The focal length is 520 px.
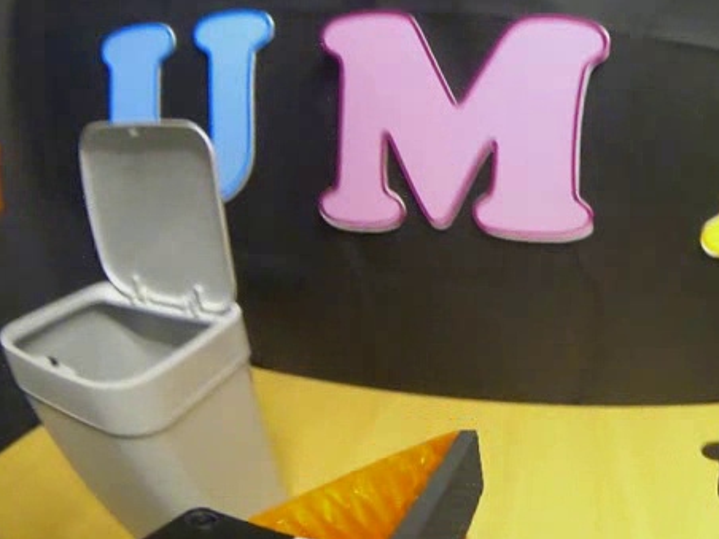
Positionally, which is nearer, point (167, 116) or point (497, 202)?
point (497, 202)

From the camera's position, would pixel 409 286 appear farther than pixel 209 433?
Yes

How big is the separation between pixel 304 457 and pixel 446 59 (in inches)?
23.47

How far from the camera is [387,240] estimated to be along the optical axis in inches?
26.77

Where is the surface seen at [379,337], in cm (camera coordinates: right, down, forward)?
(2.6, 11.3, 75.1)

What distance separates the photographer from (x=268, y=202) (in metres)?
0.711

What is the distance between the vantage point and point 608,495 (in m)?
0.485

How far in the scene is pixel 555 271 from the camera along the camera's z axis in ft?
2.061

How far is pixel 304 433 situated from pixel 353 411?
0.089 metres

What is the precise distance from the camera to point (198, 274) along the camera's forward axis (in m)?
0.473

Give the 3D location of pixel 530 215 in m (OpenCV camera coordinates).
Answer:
(0.214, -0.077, 0.608)

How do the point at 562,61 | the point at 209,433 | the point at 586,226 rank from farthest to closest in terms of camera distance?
the point at 586,226, the point at 562,61, the point at 209,433

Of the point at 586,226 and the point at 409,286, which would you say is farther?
the point at 409,286

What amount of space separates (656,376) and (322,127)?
0.625 metres

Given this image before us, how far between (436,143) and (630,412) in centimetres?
51.6

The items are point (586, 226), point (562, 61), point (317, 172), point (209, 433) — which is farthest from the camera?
point (317, 172)

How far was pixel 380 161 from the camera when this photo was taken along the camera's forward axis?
0.636 meters

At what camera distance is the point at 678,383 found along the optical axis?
2.108 ft

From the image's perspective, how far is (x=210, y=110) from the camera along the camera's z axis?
2.235ft

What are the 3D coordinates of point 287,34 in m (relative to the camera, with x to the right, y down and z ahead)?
(-0.126, -0.336, 0.613)

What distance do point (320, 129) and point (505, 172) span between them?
25.1 cm

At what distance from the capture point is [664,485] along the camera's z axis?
1.558 ft

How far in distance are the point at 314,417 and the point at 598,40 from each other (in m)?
0.699
